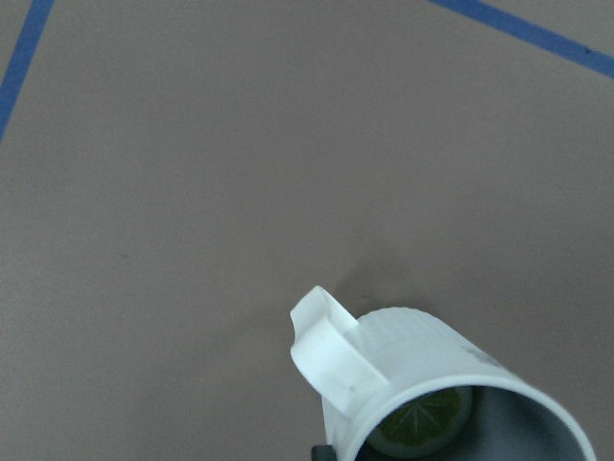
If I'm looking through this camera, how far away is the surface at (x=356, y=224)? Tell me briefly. It's about 23.9 cm away.
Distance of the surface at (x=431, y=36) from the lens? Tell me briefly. 23.4 cm or so.
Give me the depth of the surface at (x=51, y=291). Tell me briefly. It's roughly 23.5 cm from the lens.
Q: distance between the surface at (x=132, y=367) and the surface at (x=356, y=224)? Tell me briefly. ~14.2 cm
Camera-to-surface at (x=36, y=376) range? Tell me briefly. 23.8 cm, roughly.
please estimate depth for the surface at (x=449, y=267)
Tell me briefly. Maybe 24.3 cm.
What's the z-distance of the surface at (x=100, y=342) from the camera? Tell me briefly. 23.8 cm or so.
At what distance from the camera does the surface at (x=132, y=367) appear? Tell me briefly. It's about 23.9 cm away.
